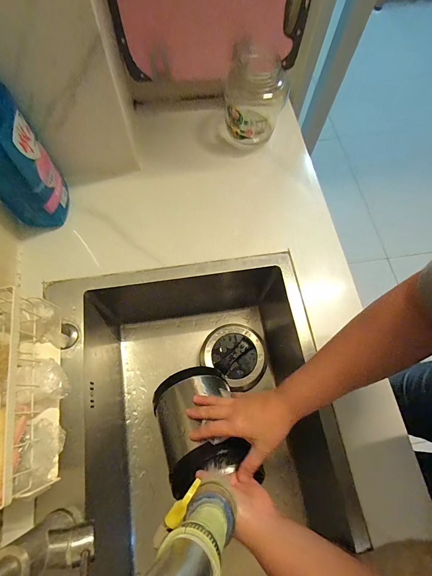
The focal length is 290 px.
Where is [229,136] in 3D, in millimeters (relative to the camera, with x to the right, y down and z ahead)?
(29, -324, 645)

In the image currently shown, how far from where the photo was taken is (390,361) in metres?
0.349

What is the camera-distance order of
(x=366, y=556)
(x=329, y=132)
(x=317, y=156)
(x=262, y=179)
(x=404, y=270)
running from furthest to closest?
1. (x=404, y=270)
2. (x=317, y=156)
3. (x=329, y=132)
4. (x=262, y=179)
5. (x=366, y=556)

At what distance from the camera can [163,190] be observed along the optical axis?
1.981ft

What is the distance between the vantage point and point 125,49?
554 millimetres

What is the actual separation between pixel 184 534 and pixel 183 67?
746 mm

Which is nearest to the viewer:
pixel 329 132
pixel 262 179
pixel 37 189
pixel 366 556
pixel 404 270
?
pixel 366 556

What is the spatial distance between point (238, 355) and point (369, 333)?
29.3cm

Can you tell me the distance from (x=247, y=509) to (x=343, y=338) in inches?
9.29

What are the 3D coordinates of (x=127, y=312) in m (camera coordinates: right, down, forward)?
(-0.203, 0.057, 0.658)

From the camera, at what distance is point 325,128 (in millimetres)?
1070

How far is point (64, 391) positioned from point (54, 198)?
13.01 inches

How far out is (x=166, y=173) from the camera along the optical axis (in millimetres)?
614

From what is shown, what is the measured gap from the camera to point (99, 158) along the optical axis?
22.27 inches

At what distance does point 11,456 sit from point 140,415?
0.331 metres

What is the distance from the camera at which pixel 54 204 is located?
0.512m

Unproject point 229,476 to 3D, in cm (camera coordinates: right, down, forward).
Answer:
(1.8, 25.6, 37.6)

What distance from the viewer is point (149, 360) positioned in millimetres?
643

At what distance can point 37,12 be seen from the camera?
0.381 metres

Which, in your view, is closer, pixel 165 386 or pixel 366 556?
pixel 366 556

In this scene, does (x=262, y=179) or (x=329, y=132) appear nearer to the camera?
(x=262, y=179)

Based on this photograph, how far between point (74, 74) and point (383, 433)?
2.337 feet
